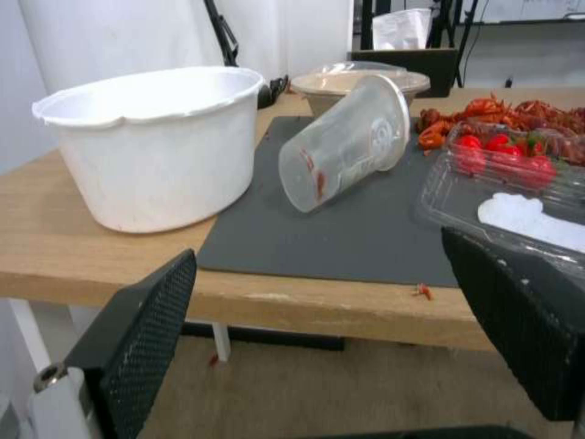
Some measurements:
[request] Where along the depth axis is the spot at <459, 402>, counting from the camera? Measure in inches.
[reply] ~38.8 inches.
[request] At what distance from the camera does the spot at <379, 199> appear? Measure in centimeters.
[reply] ~32.9 centimeters.
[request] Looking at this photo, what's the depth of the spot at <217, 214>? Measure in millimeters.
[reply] ~320 millimeters.
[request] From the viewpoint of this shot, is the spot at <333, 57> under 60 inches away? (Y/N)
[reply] Y.
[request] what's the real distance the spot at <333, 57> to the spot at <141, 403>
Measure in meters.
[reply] ~0.772 meters.
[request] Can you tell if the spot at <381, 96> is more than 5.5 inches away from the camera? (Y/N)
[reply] Y.
